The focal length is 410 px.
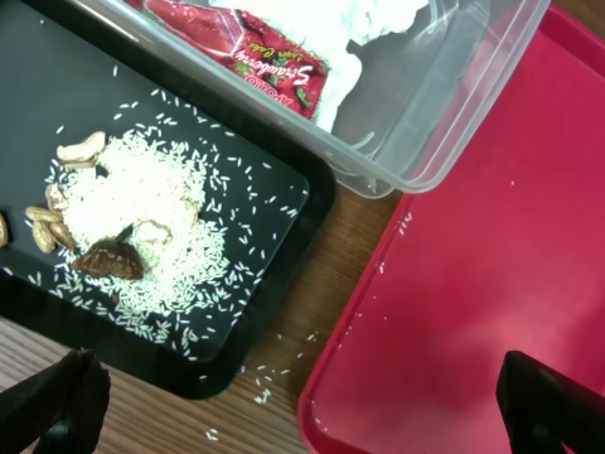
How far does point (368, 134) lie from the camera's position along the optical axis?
315 millimetres

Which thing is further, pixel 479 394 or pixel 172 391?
pixel 479 394

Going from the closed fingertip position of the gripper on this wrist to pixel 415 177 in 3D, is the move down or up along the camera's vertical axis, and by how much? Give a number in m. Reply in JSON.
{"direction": "up", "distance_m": 0.062}

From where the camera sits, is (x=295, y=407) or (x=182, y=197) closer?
(x=182, y=197)

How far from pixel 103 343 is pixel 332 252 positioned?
0.589ft

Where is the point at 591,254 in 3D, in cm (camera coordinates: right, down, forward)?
(26.6, 2.5, 37.2)

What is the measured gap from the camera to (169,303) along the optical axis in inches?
11.87

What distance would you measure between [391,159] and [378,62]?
7.4 centimetres

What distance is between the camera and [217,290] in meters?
0.308

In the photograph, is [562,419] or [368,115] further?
[368,115]

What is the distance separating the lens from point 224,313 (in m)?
0.311

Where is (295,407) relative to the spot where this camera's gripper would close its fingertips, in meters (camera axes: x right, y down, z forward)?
(-0.005, 0.114, 0.238)

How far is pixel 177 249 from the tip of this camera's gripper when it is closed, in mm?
221

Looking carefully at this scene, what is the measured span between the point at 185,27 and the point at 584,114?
33.8 cm

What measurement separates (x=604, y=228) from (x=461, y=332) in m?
0.167

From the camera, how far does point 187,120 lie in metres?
0.292

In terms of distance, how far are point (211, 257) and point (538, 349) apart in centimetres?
30.5

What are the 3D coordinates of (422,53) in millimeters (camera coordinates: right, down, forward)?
(94, -135, 318)

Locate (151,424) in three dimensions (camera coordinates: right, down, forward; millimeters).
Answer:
(-115, 151, 311)

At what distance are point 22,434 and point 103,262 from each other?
21.8 cm

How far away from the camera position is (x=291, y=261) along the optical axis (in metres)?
0.309

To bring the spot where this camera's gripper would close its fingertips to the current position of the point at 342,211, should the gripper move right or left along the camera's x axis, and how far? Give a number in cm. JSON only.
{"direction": "right", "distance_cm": 3.2}

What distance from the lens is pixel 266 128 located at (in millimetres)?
290

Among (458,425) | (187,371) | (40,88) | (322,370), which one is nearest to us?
(40,88)

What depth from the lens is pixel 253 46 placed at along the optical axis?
0.885 feet

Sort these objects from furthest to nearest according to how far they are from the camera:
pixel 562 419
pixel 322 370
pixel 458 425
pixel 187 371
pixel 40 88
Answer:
pixel 458 425 > pixel 322 370 > pixel 187 371 > pixel 40 88 > pixel 562 419

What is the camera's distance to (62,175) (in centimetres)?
27.9
